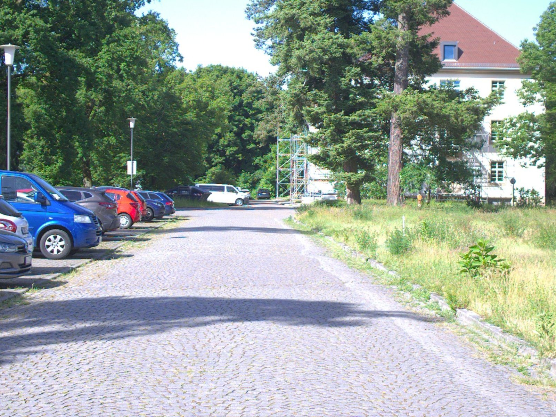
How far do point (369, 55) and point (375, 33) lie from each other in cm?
126

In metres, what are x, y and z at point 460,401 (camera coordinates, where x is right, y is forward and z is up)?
(1.34, 8.74, -1.41)

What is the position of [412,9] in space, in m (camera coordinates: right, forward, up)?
(7.08, 62.76, 10.40)

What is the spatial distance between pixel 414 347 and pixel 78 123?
213 ft

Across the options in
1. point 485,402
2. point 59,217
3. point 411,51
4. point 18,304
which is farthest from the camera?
point 411,51

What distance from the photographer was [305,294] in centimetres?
1724

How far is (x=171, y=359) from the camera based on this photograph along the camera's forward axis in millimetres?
10329

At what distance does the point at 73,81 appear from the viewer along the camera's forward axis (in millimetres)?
76133

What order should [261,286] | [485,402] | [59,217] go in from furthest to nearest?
[59,217] → [261,286] → [485,402]

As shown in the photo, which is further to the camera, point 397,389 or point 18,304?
point 18,304

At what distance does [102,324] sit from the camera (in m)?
13.1

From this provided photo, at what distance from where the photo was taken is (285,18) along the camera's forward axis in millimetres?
66421

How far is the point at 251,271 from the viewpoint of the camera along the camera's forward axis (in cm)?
2137

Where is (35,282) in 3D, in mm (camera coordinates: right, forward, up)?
(-4008, 19616, -1209)

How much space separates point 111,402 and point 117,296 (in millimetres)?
8424

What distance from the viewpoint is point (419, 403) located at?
8577 millimetres

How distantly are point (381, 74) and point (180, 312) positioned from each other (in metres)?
55.3

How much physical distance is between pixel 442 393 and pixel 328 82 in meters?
61.8

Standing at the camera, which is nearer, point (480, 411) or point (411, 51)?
point (480, 411)

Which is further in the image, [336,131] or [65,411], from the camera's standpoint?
[336,131]

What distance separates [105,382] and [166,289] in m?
8.62

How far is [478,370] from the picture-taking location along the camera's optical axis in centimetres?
1033

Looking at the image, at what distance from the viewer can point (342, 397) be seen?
8.63 metres
